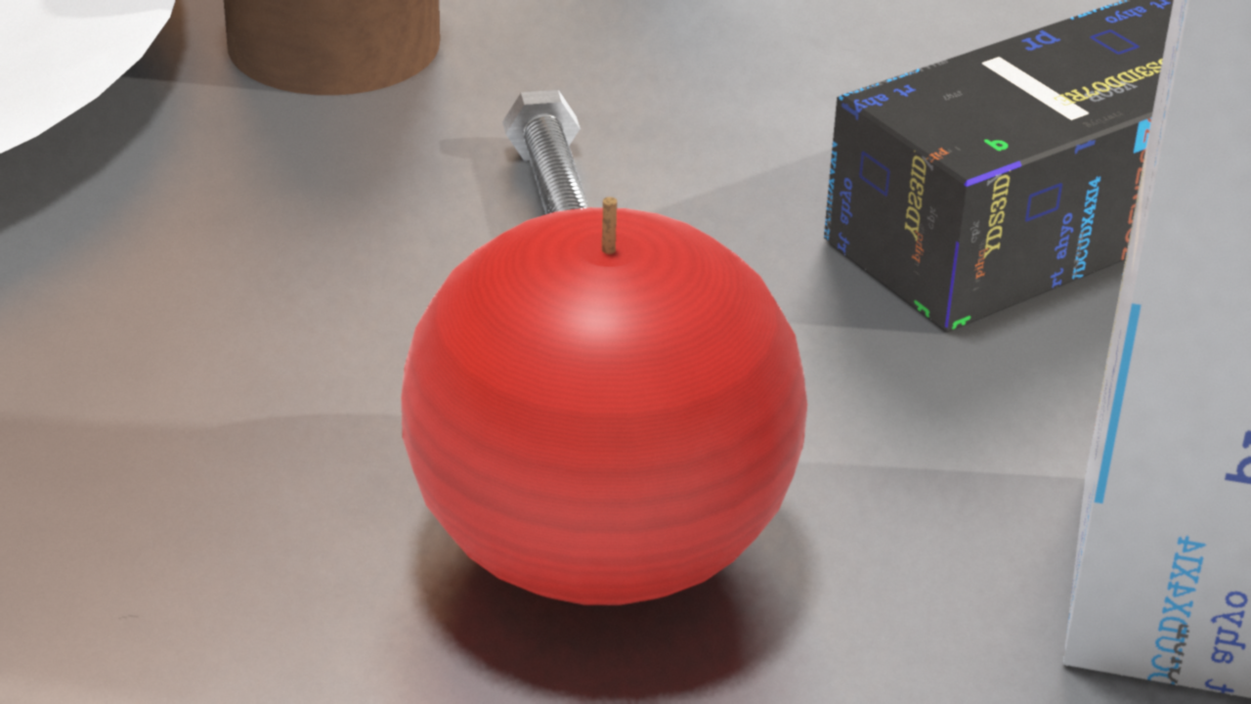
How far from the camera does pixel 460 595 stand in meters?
0.439

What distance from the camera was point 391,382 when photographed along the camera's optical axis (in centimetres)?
49.1

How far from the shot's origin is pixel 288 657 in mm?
424

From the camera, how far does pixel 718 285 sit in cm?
41.0

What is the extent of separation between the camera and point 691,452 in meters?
0.398

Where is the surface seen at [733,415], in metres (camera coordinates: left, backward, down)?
(-0.019, -0.402, 0.011)

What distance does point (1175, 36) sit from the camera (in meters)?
0.377

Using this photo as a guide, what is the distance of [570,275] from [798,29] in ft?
0.768

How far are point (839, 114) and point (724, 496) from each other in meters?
0.141

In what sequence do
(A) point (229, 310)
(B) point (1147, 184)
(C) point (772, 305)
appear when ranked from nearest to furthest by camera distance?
(B) point (1147, 184) < (C) point (772, 305) < (A) point (229, 310)

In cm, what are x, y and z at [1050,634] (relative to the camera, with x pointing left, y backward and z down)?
(-7.9, -43.5, 5.2)

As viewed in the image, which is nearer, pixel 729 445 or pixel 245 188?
pixel 729 445

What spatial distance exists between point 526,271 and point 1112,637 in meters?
0.124

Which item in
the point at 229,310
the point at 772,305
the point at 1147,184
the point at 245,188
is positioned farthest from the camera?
the point at 245,188

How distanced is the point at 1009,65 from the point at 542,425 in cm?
18.4

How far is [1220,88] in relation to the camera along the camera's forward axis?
354 millimetres

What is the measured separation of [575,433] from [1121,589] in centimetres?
10.2

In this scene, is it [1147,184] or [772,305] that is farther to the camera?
[772,305]

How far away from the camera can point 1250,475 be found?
39.4cm

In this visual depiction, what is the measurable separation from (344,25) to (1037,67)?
6.67 inches

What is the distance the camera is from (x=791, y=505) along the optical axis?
46.3cm

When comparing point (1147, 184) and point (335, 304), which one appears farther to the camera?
point (335, 304)

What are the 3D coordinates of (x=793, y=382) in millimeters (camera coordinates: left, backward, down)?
(-30, -416, 5)
